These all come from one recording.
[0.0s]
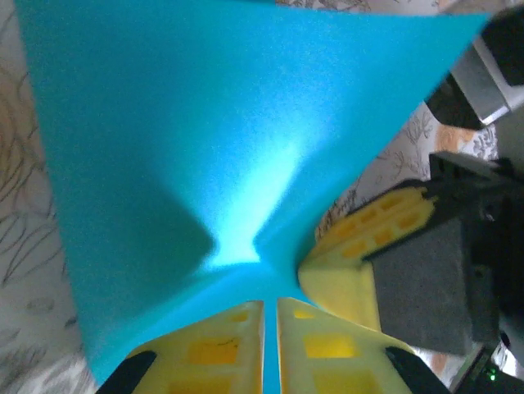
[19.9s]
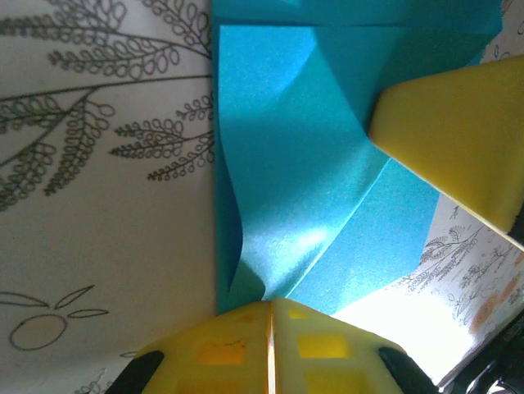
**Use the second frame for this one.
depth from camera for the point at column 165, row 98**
about 0.056 m

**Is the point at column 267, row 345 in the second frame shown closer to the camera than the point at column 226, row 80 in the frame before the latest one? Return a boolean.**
true

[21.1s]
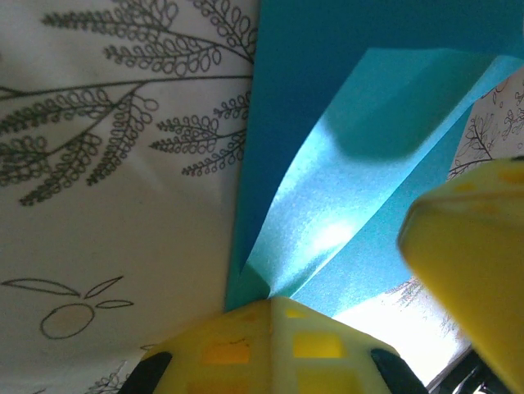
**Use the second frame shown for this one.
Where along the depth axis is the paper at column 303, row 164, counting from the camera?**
about 0.079 m

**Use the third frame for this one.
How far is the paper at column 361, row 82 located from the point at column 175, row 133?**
about 0.046 m

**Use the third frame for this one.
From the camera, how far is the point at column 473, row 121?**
about 0.123 m

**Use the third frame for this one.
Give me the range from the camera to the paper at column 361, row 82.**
about 0.076 m

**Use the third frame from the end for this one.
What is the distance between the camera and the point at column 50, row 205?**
about 0.081 m

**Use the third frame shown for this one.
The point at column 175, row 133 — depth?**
about 0.058 m

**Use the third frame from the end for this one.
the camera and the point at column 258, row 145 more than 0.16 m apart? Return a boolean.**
false

